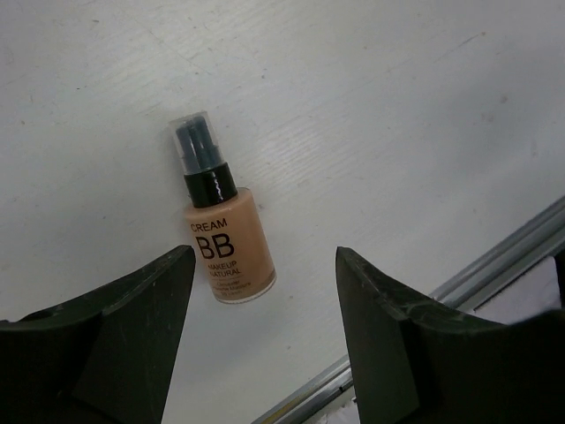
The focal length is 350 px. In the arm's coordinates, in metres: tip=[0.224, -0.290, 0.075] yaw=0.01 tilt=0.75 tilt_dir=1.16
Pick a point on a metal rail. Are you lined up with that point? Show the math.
Metal rail: pixel (494, 265)
Going straight down, the gripper lands at: (248, 240)
Error right in the picture ≈ 0.218 m
Error up in the picture ≈ -0.053 m
Picture right, in the arm's axes = (cos(yaw), sin(yaw)) = (cos(0.01), sin(0.01)) = (1.000, 0.010)
Picture up, in the arm's axes = (-sin(yaw), cos(yaw)) = (-0.010, 1.000)
Move = error right * picture right + error up * picture up = 0.218 * (1.000, 0.010) + (-0.053) * (-0.010, 1.000) = (0.219, -0.051) m
New position = tip + move = (0.224, -0.290) + (0.219, -0.051) = (0.443, -0.341) m
Distance to move = sqrt(0.219^2 + (-0.051)^2) = 0.225 m
Lined up (within 0.02 m)? 0.225 >= 0.02, so no
